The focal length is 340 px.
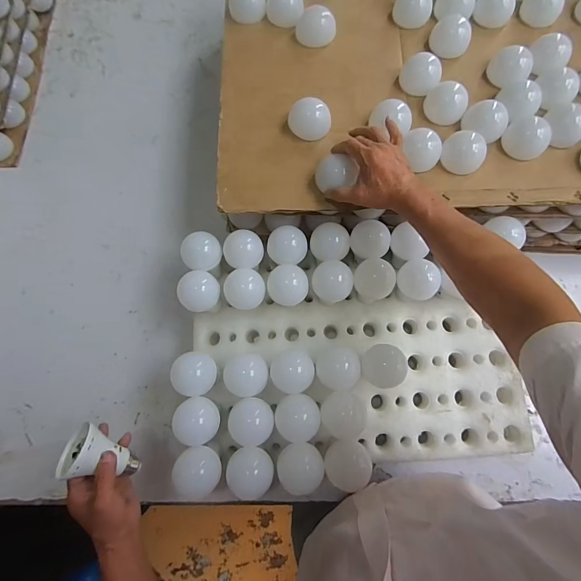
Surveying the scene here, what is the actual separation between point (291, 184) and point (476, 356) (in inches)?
16.81

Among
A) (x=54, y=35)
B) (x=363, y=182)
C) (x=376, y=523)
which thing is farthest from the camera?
(x=54, y=35)

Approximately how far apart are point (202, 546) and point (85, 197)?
125.2 cm

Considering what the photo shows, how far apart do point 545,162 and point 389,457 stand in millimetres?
529

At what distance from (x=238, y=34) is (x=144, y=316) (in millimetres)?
546

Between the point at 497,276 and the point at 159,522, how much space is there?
1.422 metres

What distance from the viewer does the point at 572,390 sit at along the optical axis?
261 millimetres

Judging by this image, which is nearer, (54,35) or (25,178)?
(25,178)

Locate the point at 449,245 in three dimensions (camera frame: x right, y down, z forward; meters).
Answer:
(0.188, -0.054, 0.401)

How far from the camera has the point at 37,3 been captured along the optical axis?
0.839 meters

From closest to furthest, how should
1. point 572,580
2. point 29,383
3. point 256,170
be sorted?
point 572,580 → point 256,170 → point 29,383

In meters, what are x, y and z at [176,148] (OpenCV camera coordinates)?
(-0.266, -0.331, 0.790)

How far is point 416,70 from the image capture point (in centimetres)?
55.2

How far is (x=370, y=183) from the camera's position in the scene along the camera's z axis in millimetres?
463

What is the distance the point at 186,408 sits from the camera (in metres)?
0.486

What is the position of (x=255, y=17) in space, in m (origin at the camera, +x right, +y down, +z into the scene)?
(-0.063, -0.485, 0.603)

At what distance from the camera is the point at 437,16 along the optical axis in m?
0.600

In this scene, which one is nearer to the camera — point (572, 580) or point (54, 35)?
point (572, 580)

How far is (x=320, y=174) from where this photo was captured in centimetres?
52.1

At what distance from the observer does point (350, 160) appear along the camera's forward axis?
498 mm

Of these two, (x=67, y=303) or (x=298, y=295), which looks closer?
(x=298, y=295)

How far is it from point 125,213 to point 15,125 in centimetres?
34.4

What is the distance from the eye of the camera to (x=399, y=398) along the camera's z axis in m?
0.569
